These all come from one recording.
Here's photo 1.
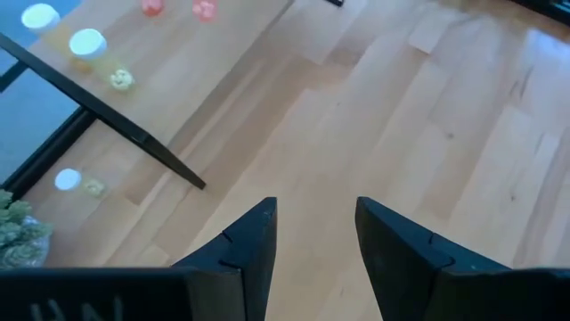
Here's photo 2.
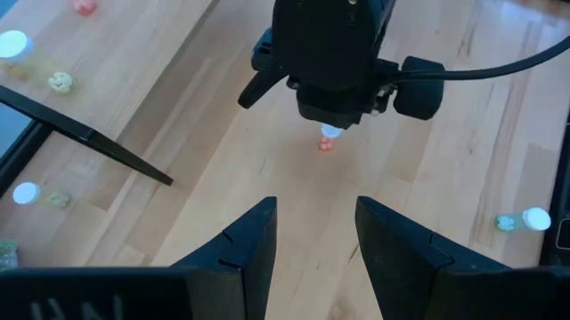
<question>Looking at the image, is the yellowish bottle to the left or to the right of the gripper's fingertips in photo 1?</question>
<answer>left</answer>
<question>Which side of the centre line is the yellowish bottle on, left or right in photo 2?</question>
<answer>left</answer>
